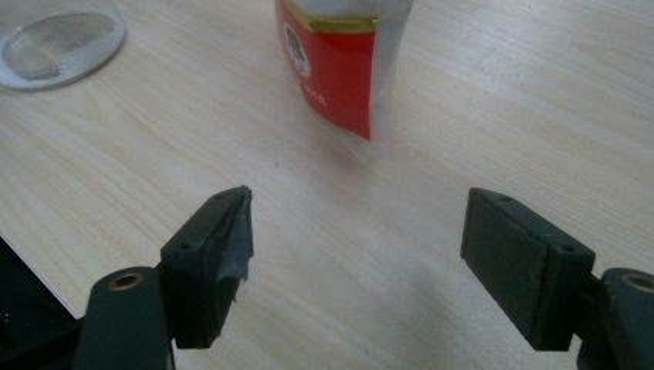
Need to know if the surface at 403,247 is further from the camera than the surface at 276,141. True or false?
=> false
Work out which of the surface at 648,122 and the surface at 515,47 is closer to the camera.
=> the surface at 648,122
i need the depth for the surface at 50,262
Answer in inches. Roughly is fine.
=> ~5 inches
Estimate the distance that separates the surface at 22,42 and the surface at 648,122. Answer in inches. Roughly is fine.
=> ~14 inches
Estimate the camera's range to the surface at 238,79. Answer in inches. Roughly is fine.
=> ~7 inches
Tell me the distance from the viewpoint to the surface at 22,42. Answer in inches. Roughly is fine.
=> ~8 inches
